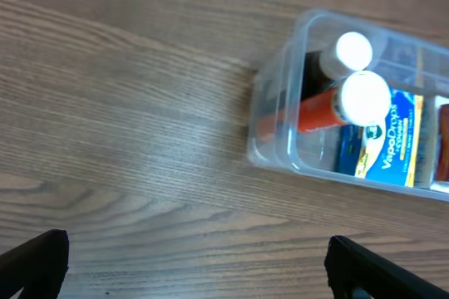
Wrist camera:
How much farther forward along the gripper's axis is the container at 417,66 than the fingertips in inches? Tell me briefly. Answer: Close to 7.7 in.
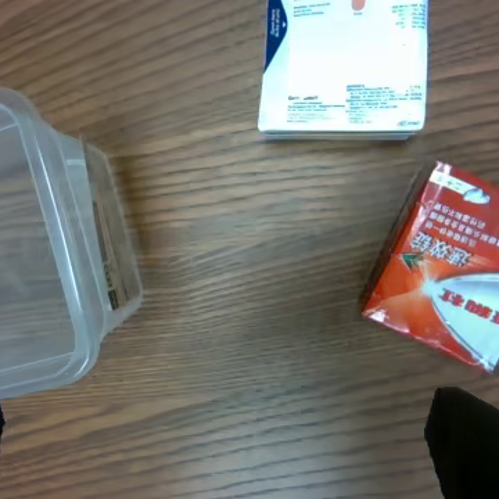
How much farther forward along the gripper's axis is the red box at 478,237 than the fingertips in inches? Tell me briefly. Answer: Close to 5.1 in.
